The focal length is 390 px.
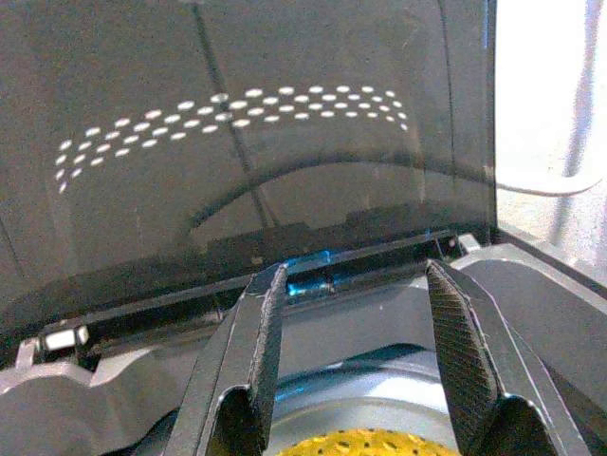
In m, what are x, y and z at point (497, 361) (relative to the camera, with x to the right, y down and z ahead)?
(0.034, 0.024, 0.069)

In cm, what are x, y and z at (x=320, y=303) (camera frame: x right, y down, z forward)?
(1.2, 6.5, 32.9)

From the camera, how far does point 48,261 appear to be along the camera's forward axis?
0.951ft

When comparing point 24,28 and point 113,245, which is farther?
point 113,245

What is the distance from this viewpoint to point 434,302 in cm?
10.2

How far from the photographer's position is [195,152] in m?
0.281

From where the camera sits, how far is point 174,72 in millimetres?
257

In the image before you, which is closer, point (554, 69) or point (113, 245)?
point (113, 245)

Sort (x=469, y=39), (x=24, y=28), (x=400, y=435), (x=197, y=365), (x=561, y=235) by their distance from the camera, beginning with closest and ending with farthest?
(x=197, y=365)
(x=24, y=28)
(x=469, y=39)
(x=400, y=435)
(x=561, y=235)

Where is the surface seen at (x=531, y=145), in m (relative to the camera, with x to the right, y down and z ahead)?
(0.312, -0.112, 0.533)

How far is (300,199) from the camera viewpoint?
315mm

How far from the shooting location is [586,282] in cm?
27.3

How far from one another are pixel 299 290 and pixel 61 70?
23.3 centimetres

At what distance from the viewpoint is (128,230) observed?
11.56 inches

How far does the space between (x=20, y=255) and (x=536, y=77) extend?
0.589 metres

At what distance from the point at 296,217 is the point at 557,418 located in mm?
268

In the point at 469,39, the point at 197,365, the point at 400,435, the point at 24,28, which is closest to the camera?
the point at 197,365

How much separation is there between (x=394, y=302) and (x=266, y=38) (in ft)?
0.765

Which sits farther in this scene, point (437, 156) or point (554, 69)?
point (554, 69)

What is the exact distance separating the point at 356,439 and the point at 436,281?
1.292 ft

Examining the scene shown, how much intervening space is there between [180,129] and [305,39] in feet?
0.353

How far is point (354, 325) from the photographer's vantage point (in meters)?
0.344

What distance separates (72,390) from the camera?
0.919 ft
